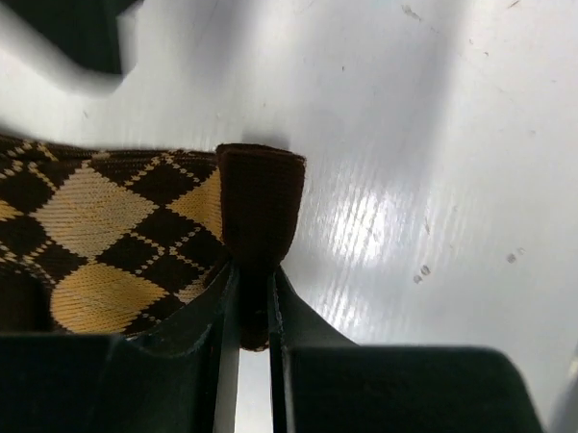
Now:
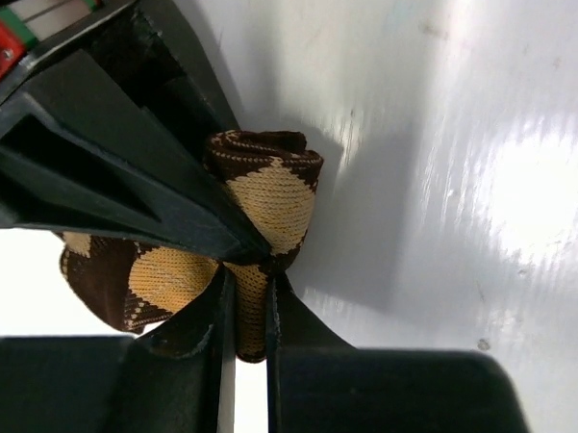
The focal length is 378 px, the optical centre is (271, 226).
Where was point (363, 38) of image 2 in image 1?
[359, 7]
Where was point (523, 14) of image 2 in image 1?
[470, 15]
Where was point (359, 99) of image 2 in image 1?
[351, 57]
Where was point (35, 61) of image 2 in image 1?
out of view
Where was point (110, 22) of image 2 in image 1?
moved
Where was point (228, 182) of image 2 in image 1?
moved
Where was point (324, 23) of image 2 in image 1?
out of view
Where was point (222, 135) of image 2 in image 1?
moved
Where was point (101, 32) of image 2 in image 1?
out of view
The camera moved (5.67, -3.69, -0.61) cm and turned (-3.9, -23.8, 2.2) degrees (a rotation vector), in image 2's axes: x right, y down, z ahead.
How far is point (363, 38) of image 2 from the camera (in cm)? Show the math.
Same point in image 1: (359, 7)
Lens distortion: small
With the camera's turn undone = (359, 7) rotated by (3.9, 23.8, -2.2) degrees = (553, -90)
Disparity in x = 553 - 363 = 190 px
Pixels from centre = 553 - 271 = 282 px
Depth = (focal length · move right - pixels from centre · move ahead) / disparity = (378 · 5.67 - 282 · (-0.61)) / 190 = (2143.26 - (-172.02)) / 190 = 2315.28 / 190 = 12.2 cm
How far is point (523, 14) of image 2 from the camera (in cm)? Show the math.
Same point in image 1: (470, 15)
Lens distortion: small
With the camera's turn undone = (470, 15) rotated by (3.9, 23.8, -2.2) degrees = (755, -138)
Disparity in x = 755 - 523 = 232 px
Pixels from centre = 755 - 271 = 484 px
Depth = (focal length · move right - pixels from centre · move ahead) / disparity = (378 · 5.67 - 484 · (-0.61)) / 232 = (2143.26 - (-295.24)) / 232 = 2438.5 / 232 = 10.5 cm
